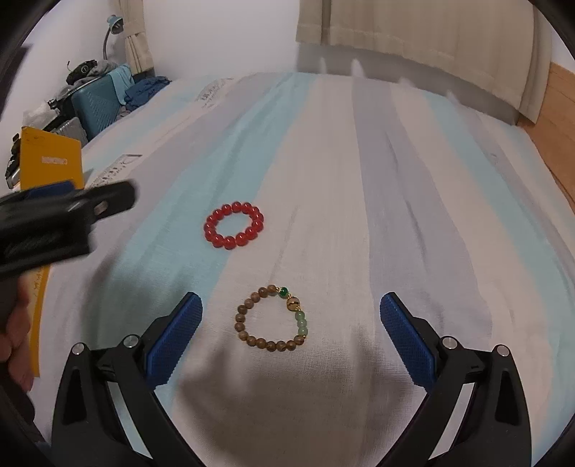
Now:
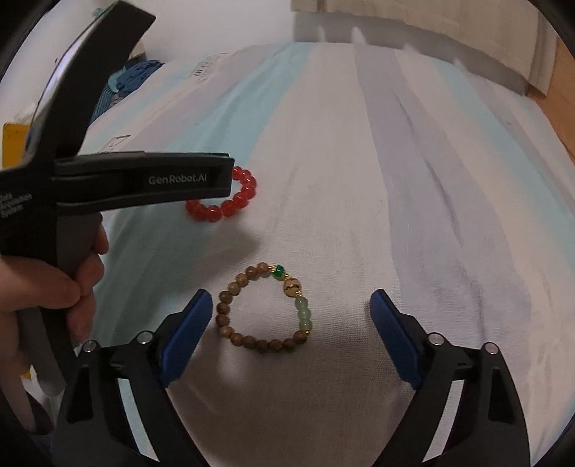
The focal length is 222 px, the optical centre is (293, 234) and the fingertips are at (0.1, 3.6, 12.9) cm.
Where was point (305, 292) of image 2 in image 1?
[302, 308]
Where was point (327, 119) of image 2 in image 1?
[324, 160]
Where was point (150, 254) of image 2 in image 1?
[174, 273]
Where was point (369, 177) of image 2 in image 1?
[356, 217]
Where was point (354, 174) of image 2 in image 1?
[344, 214]
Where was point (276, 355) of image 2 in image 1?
[281, 353]
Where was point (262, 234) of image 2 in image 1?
[270, 262]
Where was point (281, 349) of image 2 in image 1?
[285, 348]
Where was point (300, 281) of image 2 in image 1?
[299, 300]
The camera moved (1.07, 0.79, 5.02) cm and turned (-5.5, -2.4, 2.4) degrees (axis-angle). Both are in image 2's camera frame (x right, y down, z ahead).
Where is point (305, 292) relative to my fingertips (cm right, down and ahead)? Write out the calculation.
In image 1: (302, 308)
Lens distortion: small
Corrected for the turn = (302, 308) rotated by (5.5, 2.4, -2.4) degrees = (314, 285)
Parallax in x = 314 - 305 = 9 px, too small to triangulate
Estimated depth: about 14.0 cm
Right of the camera: about 0.7 cm
Down from the camera: about 3.8 cm
From the fingertips = (right, down, depth) - fingertips = (0.7, 3.8, 14.0) - (0.1, 3.6, 12.9) = (0.6, 0.2, 1.1) cm
Between the fingers? maybe
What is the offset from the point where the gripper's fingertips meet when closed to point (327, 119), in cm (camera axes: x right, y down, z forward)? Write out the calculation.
In image 1: (324, 160)
Lens distortion: too large to triangulate
Estimated depth: about 28.9 cm
Right of the camera: about 5.0 cm
Down from the camera: about -16.6 cm
From the fingertips = (right, down, depth) - fingertips = (5.0, -16.6, 28.9) - (0.1, 3.6, 12.9) = (4.9, -20.2, 16.0) cm
Between the fingers? no
